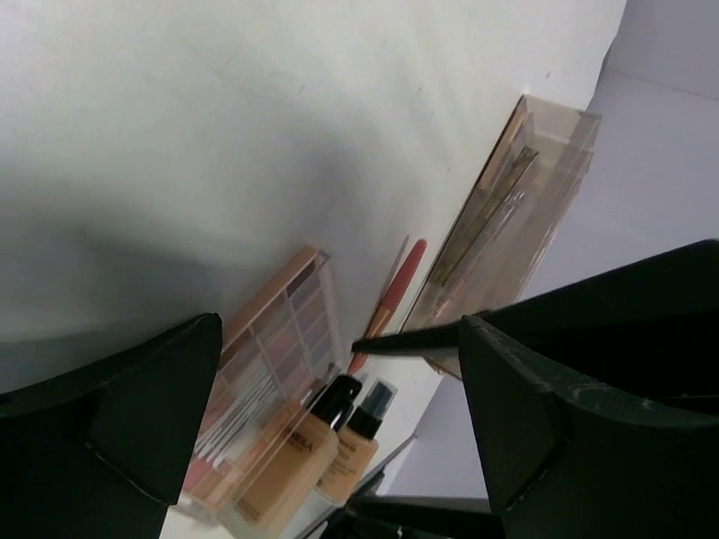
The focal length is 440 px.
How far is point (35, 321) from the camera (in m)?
0.10
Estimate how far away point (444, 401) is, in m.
0.82
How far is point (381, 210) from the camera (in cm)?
22.7
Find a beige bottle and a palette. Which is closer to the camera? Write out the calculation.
Beige bottle: pixel (357, 444), depth: about 32.4 cm
Palette: pixel (281, 343), depth: about 19.2 cm
Depths: 19.2 < 32.4
Closer: palette
